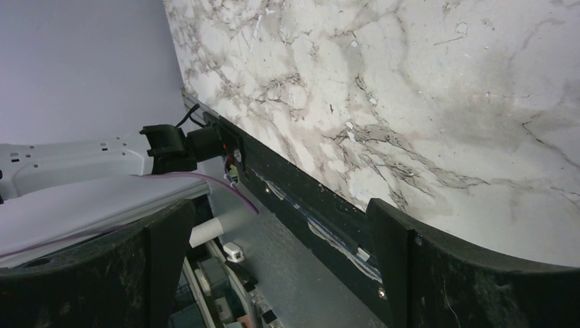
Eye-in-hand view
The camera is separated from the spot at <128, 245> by 0.09 meters.
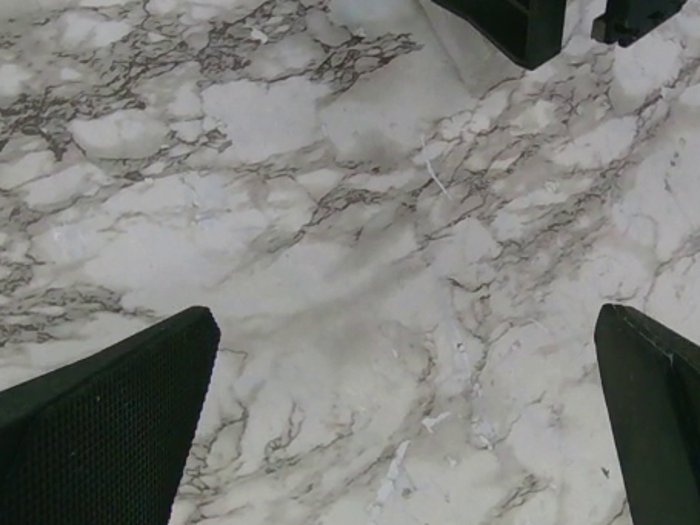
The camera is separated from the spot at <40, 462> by 0.09 meters.
